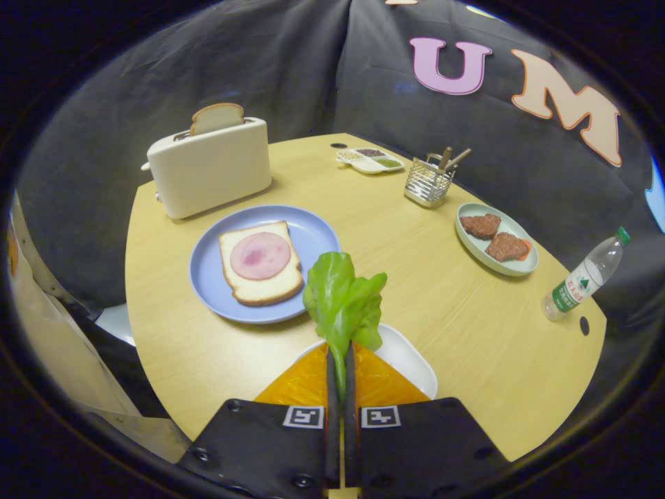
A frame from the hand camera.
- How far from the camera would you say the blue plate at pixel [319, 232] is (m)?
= 0.330
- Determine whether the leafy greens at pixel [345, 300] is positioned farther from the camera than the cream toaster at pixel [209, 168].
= no
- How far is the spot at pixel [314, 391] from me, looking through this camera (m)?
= 0.084
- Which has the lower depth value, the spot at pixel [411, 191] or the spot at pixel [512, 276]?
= spot at pixel [512, 276]
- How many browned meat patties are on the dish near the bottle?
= There are two patties on the dish.
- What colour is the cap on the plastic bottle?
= Green
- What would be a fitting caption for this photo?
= A gripper holds a lettuce leaf over a table set with sandwich ingredients and a toaster.
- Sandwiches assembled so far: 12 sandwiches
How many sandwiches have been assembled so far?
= 12 sandwiches
